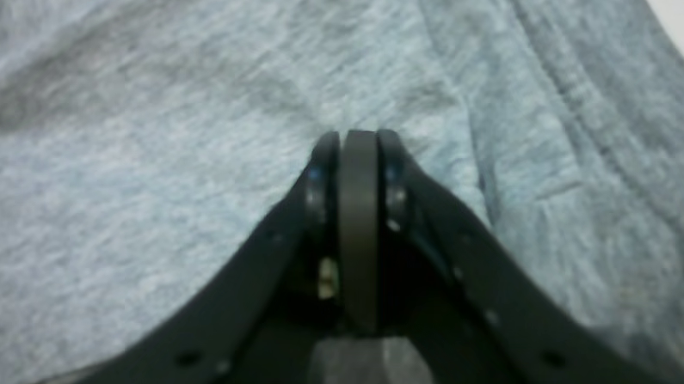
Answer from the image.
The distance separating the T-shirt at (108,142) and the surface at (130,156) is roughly 0.4 in.
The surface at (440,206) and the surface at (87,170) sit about 4.7 in from each other.
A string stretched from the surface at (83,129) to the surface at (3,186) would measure 1.1 in.
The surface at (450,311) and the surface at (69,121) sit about 5.7 in from each other.
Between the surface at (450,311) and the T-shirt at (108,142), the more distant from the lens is the T-shirt at (108,142).
